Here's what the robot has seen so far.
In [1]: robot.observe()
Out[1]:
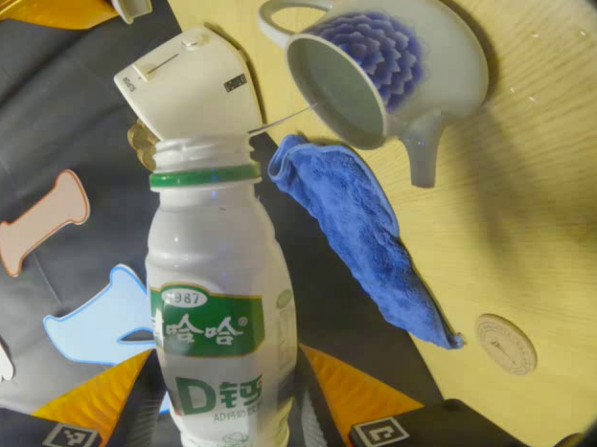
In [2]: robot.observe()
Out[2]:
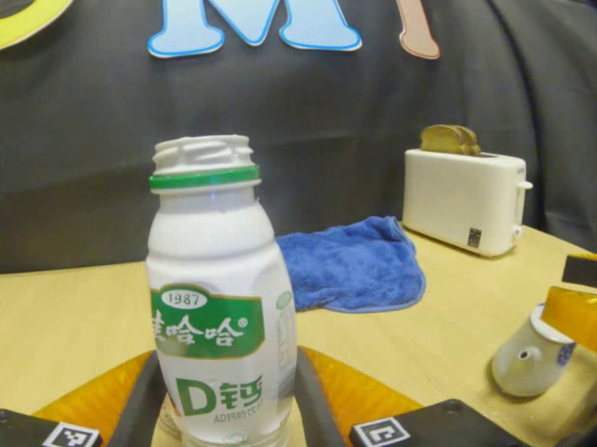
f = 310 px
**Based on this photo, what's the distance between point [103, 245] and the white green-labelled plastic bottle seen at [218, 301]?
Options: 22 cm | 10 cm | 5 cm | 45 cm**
45 cm

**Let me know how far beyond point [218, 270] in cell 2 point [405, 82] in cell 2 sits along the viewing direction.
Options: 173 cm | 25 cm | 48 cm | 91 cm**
48 cm

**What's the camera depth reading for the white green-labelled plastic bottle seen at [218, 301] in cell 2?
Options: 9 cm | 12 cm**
9 cm

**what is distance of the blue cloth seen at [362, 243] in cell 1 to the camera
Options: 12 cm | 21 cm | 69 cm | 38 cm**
38 cm

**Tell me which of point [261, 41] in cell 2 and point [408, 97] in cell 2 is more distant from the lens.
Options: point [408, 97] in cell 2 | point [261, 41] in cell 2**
point [408, 97] in cell 2

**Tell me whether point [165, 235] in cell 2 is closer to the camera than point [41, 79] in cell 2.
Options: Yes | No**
Yes

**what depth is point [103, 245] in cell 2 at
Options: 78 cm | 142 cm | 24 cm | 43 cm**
43 cm

